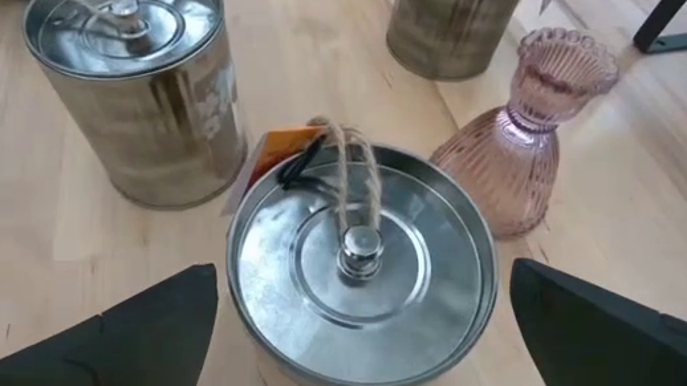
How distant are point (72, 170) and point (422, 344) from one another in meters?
0.21

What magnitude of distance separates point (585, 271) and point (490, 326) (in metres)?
0.06

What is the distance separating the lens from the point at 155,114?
168mm

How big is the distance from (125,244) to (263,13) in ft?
0.66

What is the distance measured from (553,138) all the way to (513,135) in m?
0.02

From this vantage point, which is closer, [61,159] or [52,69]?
[52,69]

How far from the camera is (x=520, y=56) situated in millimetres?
178

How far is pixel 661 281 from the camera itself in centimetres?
22.4

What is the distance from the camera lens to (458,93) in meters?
0.29

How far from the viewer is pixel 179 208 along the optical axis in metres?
0.22

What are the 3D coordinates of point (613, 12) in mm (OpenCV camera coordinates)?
(219, -147, 359)

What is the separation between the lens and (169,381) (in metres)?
0.08

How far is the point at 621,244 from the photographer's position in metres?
0.23

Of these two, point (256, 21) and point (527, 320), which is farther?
point (256, 21)

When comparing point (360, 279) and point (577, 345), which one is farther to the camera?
point (360, 279)

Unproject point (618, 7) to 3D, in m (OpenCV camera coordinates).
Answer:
(0.226, -0.153, 0.364)

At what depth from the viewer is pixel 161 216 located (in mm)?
218

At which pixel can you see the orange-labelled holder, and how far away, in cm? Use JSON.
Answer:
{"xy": [358, 296], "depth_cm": 11.6}

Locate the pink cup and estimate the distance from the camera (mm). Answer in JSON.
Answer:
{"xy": [531, 135], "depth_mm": 200}
